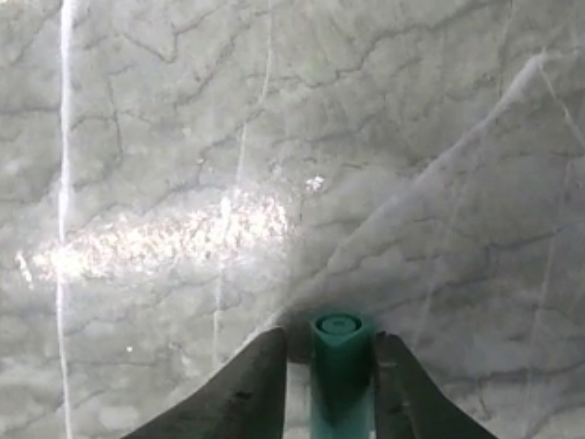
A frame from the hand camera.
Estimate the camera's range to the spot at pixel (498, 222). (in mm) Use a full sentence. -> In this image, the depth of the spot at pixel (498, 222) is roughly 135 millimeters.
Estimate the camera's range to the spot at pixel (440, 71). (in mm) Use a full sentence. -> In this image, the depth of the spot at pixel (440, 71) is roughly 127 millimeters.
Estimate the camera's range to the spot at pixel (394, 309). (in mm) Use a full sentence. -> In this image, the depth of the spot at pixel (394, 309) is roughly 145 millimeters.
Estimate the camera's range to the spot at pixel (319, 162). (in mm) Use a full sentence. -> In this image, the depth of the spot at pixel (319, 162) is roughly 137 millimeters.
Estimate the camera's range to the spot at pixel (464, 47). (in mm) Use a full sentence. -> In this image, the depth of the spot at pixel (464, 47) is roughly 125 millimeters.
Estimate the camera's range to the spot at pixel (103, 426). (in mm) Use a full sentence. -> In this image, the depth of the spot at pixel (103, 426) is roughly 170 millimeters.
